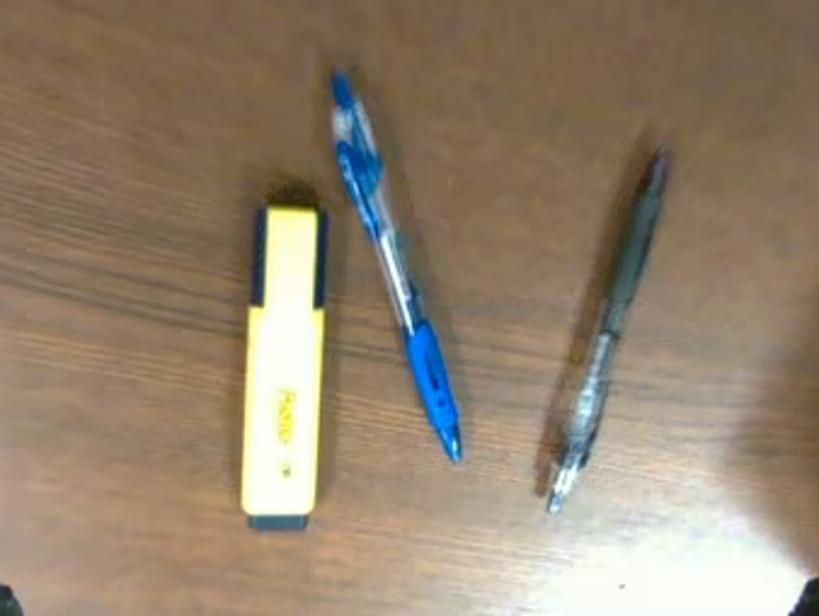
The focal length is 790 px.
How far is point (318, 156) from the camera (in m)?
0.27
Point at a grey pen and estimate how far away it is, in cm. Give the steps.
Position in the image: (633, 255)
Endpoints: (558, 509), (661, 151)
Span in pixels = sqrt((661 - 558)^2 + (509 - 151)^2) = 373 px
Real span: about 14.4 cm
Depth = focal length * real span / span in pixels = 790 * 14.4 / 373 = 30.5 cm
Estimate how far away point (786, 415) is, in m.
0.33
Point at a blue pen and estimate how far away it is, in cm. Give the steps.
Position in the image: (352, 127)
Endpoints: (332, 77), (459, 459)
Span in pixels = sqrt((459 - 332)^2 + (459 - 77)^2) = 403 px
Real span: about 14.5 cm
Depth = focal length * real span / span in pixels = 790 * 14.5 / 403 = 28.4 cm
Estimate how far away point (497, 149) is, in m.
0.28
